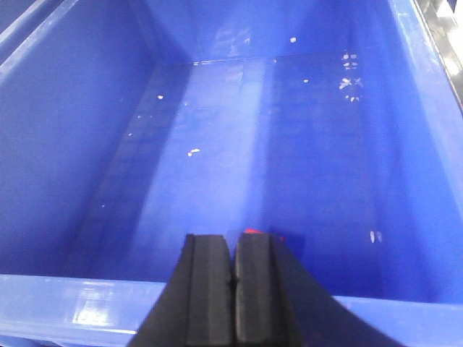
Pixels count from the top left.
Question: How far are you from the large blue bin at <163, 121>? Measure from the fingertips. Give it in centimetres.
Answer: The gap is 40.8 centimetres.

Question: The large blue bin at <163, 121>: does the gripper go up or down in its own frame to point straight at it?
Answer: It's down in the gripper's frame.

